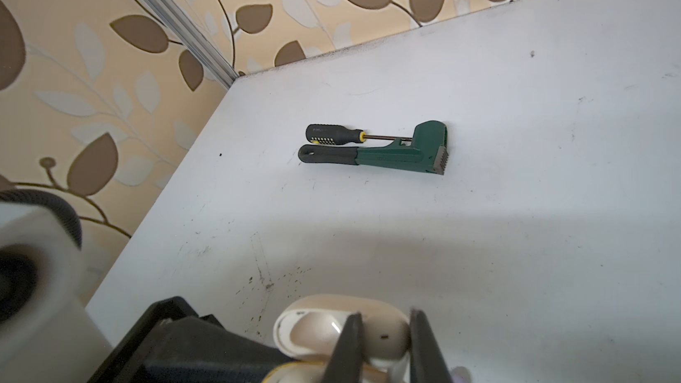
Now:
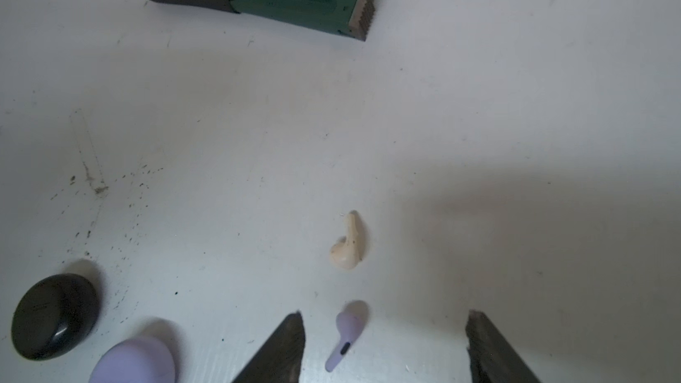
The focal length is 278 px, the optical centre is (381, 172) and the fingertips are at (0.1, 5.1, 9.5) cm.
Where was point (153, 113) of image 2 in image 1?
[304, 231]
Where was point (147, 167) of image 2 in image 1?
[300, 268]
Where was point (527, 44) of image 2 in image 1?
[562, 166]
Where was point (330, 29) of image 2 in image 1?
[420, 169]
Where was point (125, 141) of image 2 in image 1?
[285, 251]
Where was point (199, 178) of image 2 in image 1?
[335, 274]
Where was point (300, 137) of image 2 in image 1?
[405, 242]
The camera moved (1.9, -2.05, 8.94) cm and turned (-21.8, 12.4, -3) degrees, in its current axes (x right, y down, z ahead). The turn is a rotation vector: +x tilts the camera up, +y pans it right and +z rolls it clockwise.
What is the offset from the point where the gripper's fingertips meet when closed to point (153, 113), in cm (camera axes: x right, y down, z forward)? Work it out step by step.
In image 1: (304, 231)
Lens distortion: small
Without the rotation = (304, 231) rotated by (21.8, -12.4, 3) degrees = (233, 118)
Disparity in x = 233 - 153 = 80 px
Pixels from centre = 233 - 381 = -148 px
Depth = (focal length * move right - pixels from centre * move ahead) / disparity = (278 * 1.9 - (-148) * 8.94) / 80 = (528.2 - (-1323.12)) / 80 = 1851.32 / 80 = 23.1 cm
Right of the camera ≈ -19.0 cm
Down from the camera ≈ -4.6 cm
From the fingertips = (right, down, depth) - fingertips = (-19.0, -4.6, 23.1) - (0.1, 5.1, 9.5) = (-19.1, -9.7, 13.6) cm
If I closed now, would that point be between the fingertips? no
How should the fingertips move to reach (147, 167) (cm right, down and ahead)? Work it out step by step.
In image 1: (300, 268)
Lens distortion: small
Without the rotation = (300, 268) rotated by (21.8, -12.4, 3) degrees = (233, 156)
Disparity in x = 233 - 147 = 86 px
Pixels from centre = 233 - 381 = -148 px
Depth = (focal length * move right - pixels from centre * move ahead) / disparity = (278 * 1.9 - (-148) * 8.94) / 86 = (528.2 - (-1323.12)) / 86 = 1851.32 / 86 = 21.5 cm
Right of the camera = (x - centre x) * depth / focal length = (147 - 381) * 21.5 / 278 = -18.1 cm
Down from the camera = (y - centre y) * depth / focal length = (167 - 172) * 21.5 / 278 = -0.4 cm
From the fingertips = (right, down, depth) - fingertips = (-18.1, -0.4, 21.5) - (0.1, 5.1, 9.5) = (-18.2, -5.5, 12.0) cm
If I closed now, would that point be between the fingertips? no
